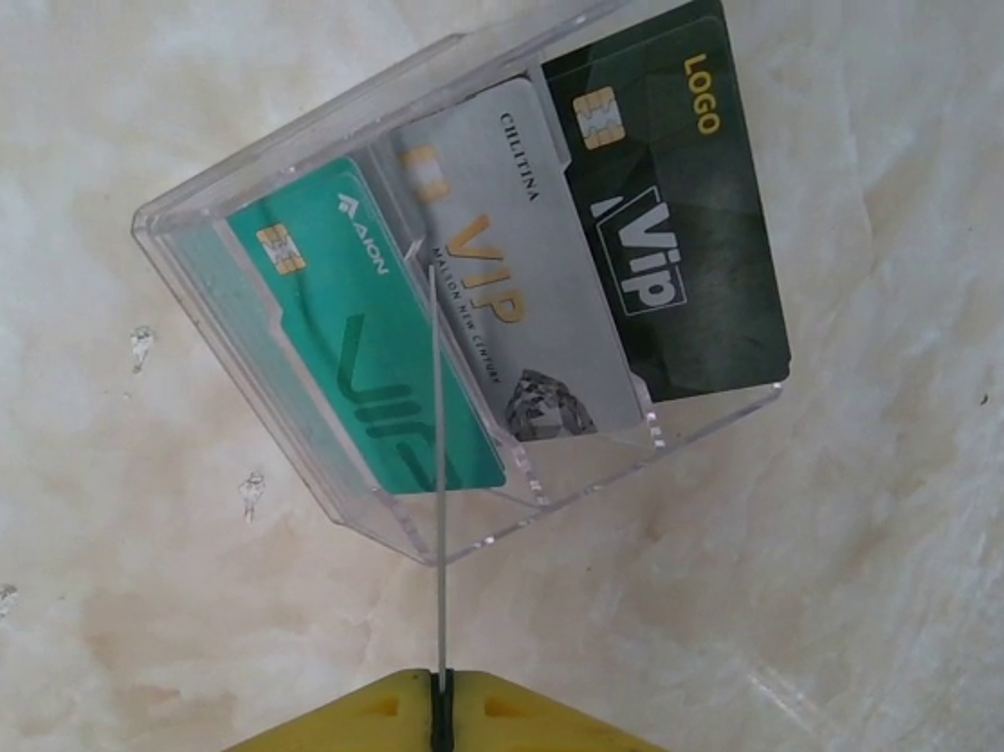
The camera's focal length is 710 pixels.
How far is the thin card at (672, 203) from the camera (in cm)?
13.6
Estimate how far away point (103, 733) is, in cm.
22.1
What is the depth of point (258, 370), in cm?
19.3
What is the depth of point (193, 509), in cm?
20.3
